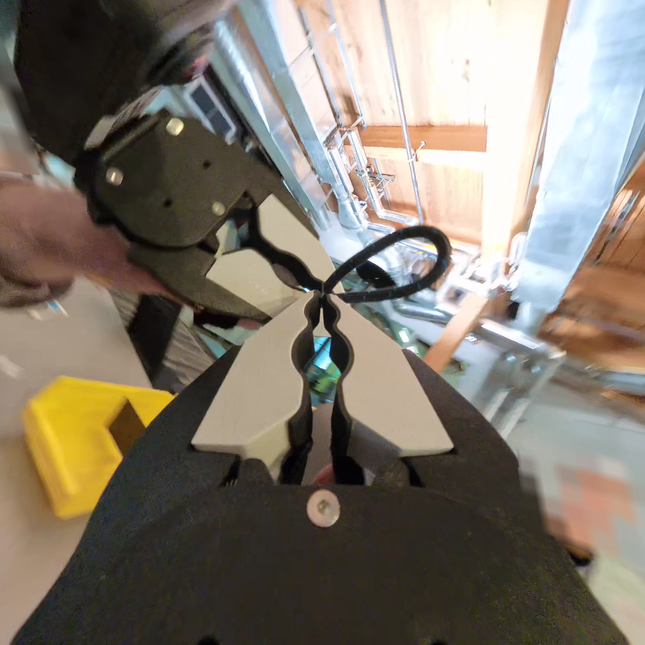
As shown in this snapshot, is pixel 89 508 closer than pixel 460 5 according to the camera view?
Yes

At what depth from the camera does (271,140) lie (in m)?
3.158

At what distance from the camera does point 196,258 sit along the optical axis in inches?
5.09

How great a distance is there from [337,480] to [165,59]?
0.705 feet

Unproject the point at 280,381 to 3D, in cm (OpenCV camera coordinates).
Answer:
(-1.3, 1.8, 8.1)

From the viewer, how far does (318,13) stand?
7.759 ft

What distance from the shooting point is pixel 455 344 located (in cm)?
271.0

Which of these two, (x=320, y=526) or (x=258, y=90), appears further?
(x=258, y=90)

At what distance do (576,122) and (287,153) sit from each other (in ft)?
9.508

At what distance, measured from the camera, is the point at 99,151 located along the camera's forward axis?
111 mm

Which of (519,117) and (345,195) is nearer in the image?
(519,117)

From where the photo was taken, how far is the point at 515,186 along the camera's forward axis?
1.855m

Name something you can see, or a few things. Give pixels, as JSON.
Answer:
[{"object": "yellow bin", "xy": [69, 450]}]

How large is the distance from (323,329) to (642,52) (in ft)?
5.130

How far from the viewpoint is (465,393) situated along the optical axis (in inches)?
144.42

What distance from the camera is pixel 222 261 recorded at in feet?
0.443

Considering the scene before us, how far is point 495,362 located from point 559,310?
1.588 metres

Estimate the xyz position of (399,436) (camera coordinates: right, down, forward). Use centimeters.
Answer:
(1.9, 2.8, 6.6)
